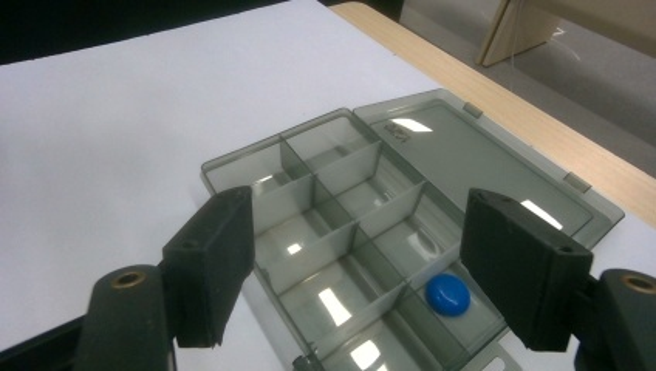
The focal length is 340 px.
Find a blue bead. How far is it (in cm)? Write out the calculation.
Position in the image: (447, 291)
Edges: (426, 295), (469, 295)
Size in the image = 469 - 426 = 43 px
Physical size ≈ 2.8 cm
Depth = focal length * physical size / size in the image = 340 * 2.8 / 43 = 22.1 cm
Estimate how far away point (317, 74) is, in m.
0.389
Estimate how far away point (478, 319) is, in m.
0.215
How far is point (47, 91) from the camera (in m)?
0.341
